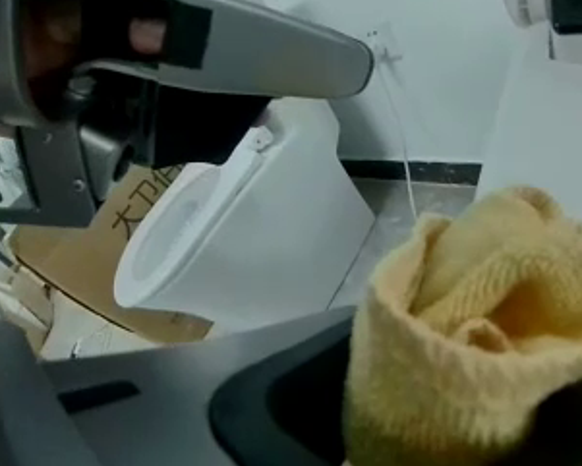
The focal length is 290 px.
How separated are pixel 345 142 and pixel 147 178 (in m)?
0.599

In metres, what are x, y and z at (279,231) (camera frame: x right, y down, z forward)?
(-0.024, -0.004, 0.634)

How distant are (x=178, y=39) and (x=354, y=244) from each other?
0.751 metres

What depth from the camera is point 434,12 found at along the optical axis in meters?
0.365

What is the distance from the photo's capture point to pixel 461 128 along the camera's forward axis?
54.6 cm

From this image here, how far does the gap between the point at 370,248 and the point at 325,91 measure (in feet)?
2.405

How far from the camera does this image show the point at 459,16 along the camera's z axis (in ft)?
1.116

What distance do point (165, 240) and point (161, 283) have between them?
26.9cm

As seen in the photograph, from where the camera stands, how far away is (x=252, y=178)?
0.563 metres

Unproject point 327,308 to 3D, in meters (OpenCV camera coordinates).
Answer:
(0.090, 0.201, 0.794)

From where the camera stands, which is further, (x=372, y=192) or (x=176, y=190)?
(x=372, y=192)

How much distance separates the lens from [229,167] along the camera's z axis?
60.3 cm

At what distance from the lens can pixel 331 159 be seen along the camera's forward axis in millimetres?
664

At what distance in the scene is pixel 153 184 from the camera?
89.0 centimetres

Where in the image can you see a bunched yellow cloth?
(494, 323)

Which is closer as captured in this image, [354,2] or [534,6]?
[534,6]

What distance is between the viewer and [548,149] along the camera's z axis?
14.0cm

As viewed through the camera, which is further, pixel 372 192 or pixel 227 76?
pixel 372 192
